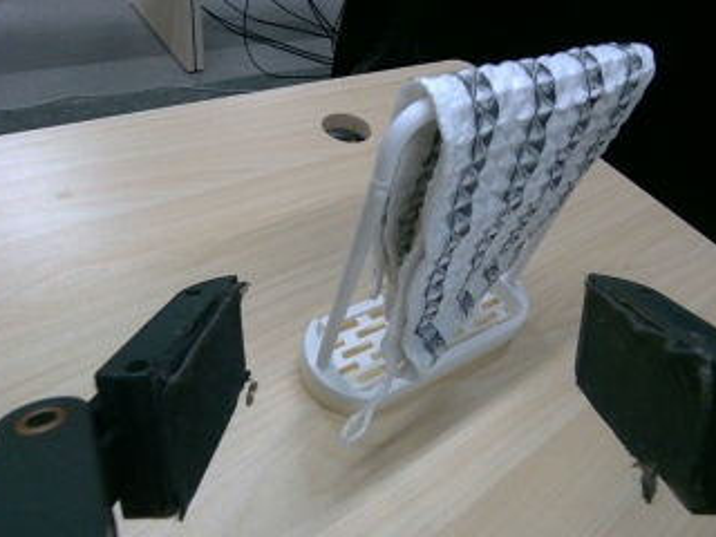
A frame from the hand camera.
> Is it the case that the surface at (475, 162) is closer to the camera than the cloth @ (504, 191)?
yep
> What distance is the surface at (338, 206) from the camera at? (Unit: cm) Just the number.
40.1
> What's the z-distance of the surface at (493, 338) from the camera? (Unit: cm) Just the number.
31.4
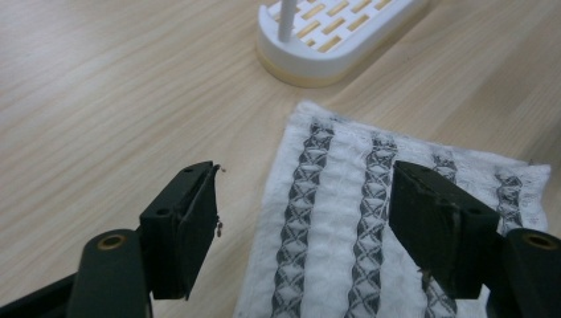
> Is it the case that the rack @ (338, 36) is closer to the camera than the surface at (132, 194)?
nope
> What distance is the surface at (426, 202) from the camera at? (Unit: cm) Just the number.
7.8
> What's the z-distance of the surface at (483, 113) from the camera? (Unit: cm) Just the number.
18.6
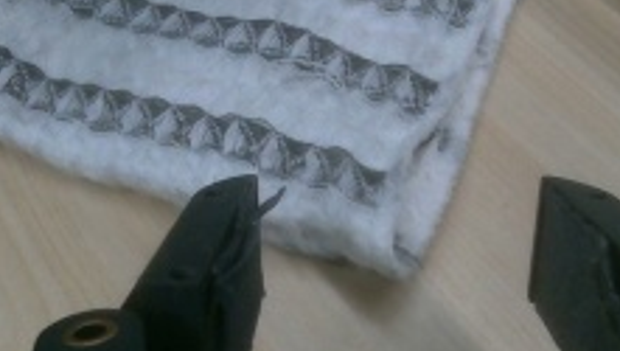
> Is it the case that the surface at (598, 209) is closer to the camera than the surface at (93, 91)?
yep
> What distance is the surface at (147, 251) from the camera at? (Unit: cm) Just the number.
14.7
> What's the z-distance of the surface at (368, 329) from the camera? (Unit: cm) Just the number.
13.4
